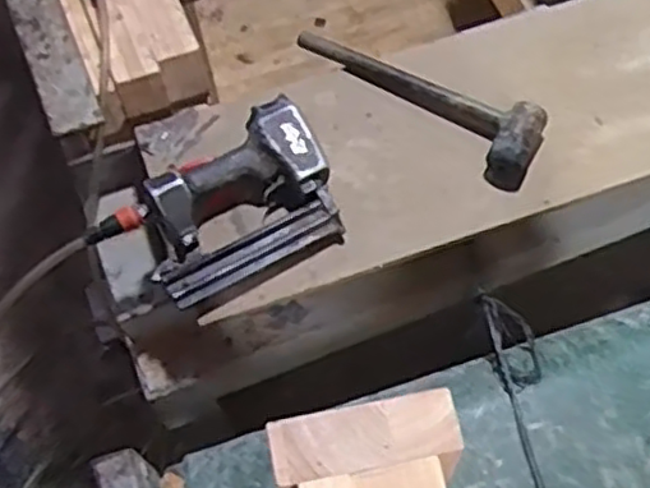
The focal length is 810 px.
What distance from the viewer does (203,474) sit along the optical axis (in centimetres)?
89.7

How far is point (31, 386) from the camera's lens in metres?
1.547

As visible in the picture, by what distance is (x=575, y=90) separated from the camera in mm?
1029

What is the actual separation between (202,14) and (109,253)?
89.9 centimetres

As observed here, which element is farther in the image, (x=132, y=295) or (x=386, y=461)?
(x=132, y=295)

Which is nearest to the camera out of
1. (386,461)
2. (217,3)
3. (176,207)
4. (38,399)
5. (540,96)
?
(386,461)

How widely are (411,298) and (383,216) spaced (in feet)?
0.344

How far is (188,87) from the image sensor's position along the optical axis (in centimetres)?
108.0

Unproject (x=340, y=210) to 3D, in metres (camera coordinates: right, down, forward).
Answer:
(0.019, -0.037, 0.934)

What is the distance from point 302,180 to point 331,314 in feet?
0.521

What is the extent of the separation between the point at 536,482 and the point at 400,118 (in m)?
0.458

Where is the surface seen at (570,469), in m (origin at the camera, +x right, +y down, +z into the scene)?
(0.275, 0.252, 0.867)

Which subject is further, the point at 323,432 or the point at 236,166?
the point at 236,166

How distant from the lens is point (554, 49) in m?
1.072

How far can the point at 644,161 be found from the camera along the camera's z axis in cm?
96.3

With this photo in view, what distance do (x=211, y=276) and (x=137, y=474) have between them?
239 millimetres

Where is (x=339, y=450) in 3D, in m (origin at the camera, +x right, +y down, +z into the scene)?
(0.006, 0.089, 0.340)

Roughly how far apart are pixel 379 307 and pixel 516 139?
25.0 centimetres

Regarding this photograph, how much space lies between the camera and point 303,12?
73.28 inches

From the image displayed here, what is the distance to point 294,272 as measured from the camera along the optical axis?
900 mm

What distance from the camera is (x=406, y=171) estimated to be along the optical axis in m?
0.973

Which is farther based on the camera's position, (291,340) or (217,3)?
(217,3)

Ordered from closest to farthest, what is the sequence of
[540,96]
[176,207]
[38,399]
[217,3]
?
[176,207], [540,96], [38,399], [217,3]
